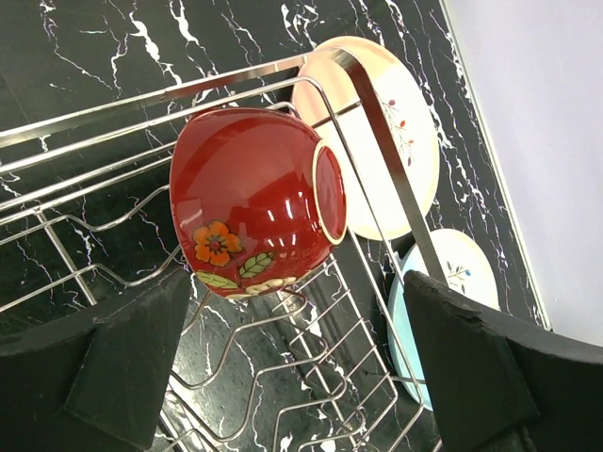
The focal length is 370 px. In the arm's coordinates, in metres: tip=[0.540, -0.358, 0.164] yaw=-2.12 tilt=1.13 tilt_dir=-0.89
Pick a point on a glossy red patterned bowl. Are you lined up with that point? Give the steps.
Glossy red patterned bowl: at (258, 198)
Spot straight below the gripper: (247, 278)
Gap right in the picture ≈ -0.006 m (as if seen from straight overhead; perspective puts the point's pixel right of the landing spot)
Gap up in the picture ≈ 0.037 m
Picture right, in the arm's axes = (cos(yaw), sin(yaw)) = (cos(-2.12), sin(-2.12)) = (-0.522, -0.853)
Picture up, in the arm's axes = (-sin(yaw), cos(yaw)) = (0.853, -0.522)
Move = gap right × picture right + gap up × picture up = -0.006 × (-0.522, -0.853) + 0.037 × (0.853, -0.522) = (0.035, -0.014) m
Goal = tip + move = (0.540, -0.358) + (0.035, -0.014) = (0.575, -0.372) m
Length of the move = √(0.035² + (-0.014)²) = 0.038 m
Lined up (within 0.02 m)? 0.038 ≥ 0.02, so no
